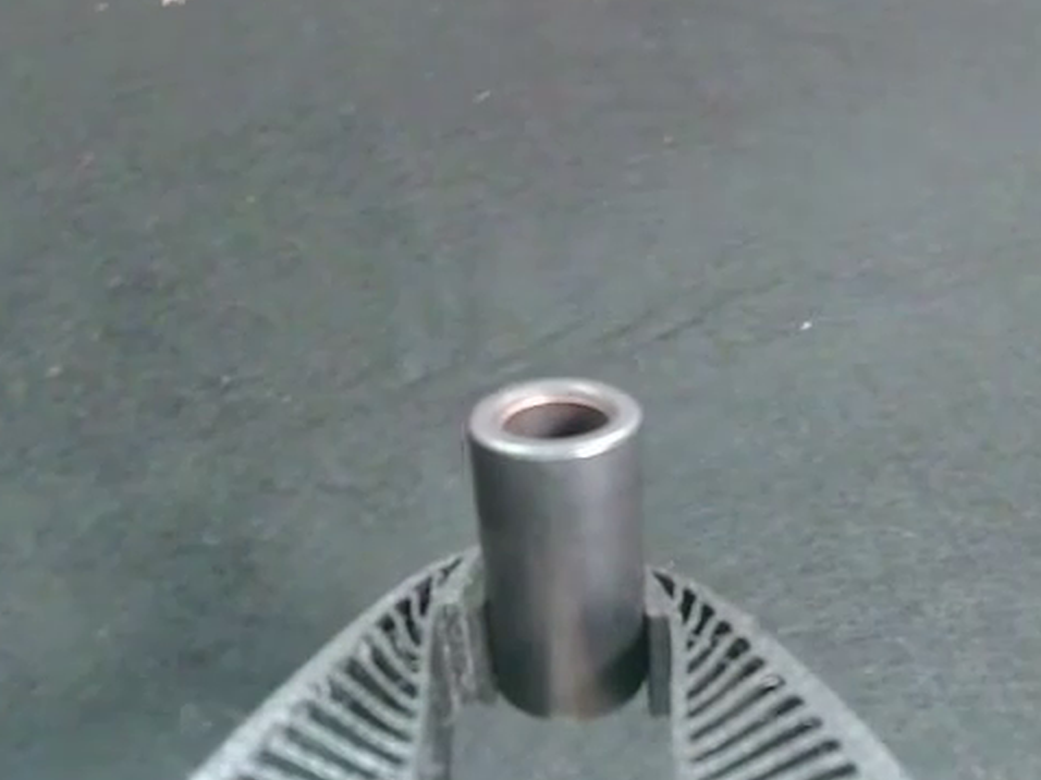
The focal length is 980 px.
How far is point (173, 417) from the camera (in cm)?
19.8
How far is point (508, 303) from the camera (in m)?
0.23
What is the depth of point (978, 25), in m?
0.31
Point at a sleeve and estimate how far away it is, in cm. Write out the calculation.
Location: (554, 517)
Opposite edges: (552, 379), (562, 715)
Span in the image = √((562 - 552)² + (715 - 379)²) = 336 px
Physical span ≈ 4.1 cm
Depth = focal length × physical span / span in the image = 980 × 4.1 / 336 = 12.0 cm
